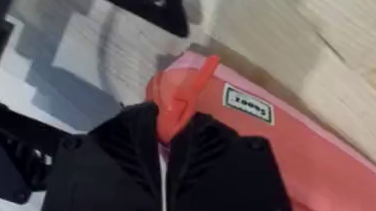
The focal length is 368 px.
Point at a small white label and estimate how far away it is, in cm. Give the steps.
Position in the image: (248, 103)
Edge pixels: (223, 93), (273, 117)
Apparent span = sqrt((273 - 223)^2 + (117 - 93)^2) = 55 px
Physical span ≈ 3.6 cm
Depth = focal length * physical span / apparent span = 368 * 3.6 / 55 = 24.1 cm
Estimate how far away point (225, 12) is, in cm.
28.4
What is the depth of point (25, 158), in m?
0.22
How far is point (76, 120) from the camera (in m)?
0.33
